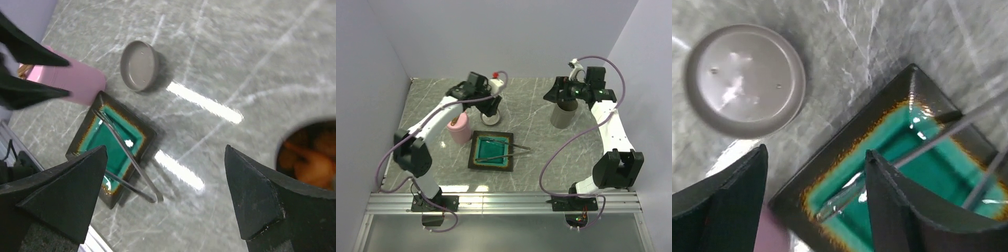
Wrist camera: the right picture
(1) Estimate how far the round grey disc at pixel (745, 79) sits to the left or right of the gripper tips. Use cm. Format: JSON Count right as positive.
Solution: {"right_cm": -8.1}
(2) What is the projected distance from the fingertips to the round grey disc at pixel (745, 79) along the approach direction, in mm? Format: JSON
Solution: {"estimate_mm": 150}
